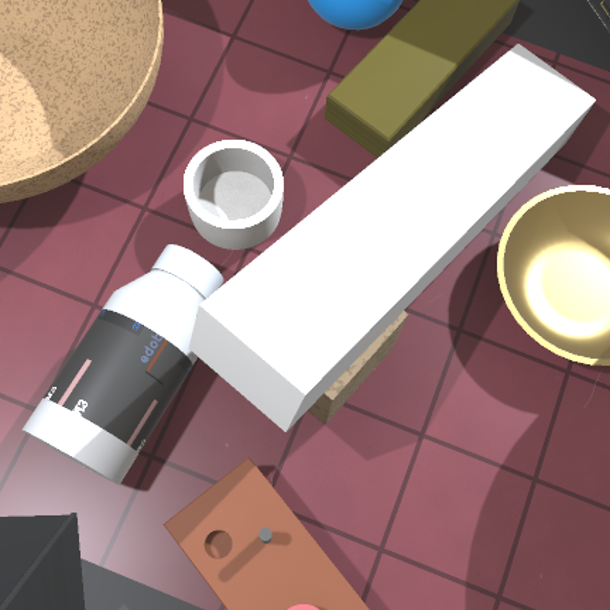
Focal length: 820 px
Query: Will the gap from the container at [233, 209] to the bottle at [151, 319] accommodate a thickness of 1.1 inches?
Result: no
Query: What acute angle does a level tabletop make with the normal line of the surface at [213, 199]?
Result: 90°
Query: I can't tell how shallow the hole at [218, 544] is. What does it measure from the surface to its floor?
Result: 0.2 inches
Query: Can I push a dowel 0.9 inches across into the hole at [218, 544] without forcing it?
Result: no
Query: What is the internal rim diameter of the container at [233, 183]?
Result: 1.5 inches
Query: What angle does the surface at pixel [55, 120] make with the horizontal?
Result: 0°
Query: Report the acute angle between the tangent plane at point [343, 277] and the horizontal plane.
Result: 18°
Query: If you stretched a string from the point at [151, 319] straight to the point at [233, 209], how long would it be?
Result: 3.5 inches
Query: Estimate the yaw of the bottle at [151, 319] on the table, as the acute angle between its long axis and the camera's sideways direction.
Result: 62°
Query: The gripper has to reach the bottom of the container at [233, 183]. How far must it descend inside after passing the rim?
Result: 0.8 inches
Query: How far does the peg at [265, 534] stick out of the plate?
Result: 0.7 inches
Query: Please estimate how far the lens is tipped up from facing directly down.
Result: 20°
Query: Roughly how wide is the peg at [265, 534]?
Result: 0.2 inches
